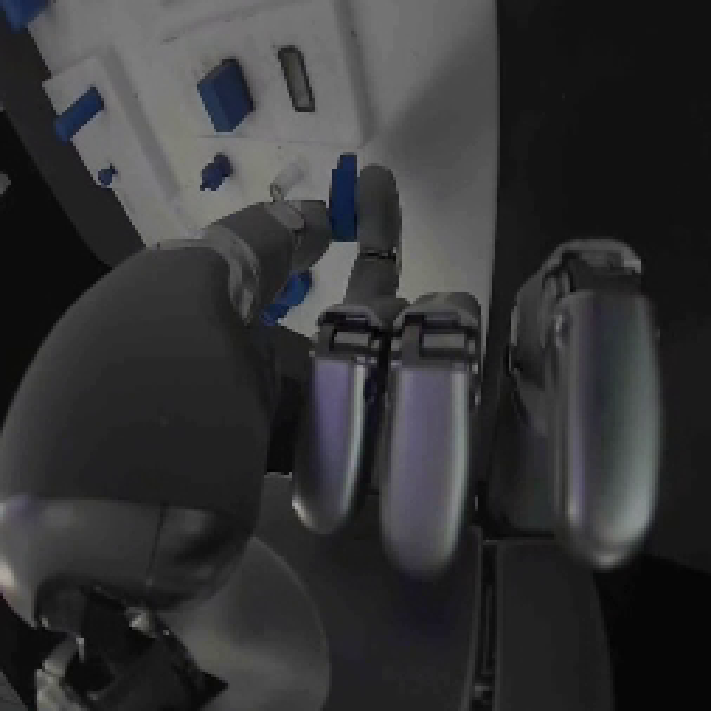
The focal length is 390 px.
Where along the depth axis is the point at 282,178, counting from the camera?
17.6 centimetres

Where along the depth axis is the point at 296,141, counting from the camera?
15.7 centimetres

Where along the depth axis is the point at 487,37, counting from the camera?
9.7 centimetres

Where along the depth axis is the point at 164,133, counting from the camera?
22.1 centimetres

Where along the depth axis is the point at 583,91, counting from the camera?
9.8 centimetres

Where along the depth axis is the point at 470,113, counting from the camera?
11.8 centimetres

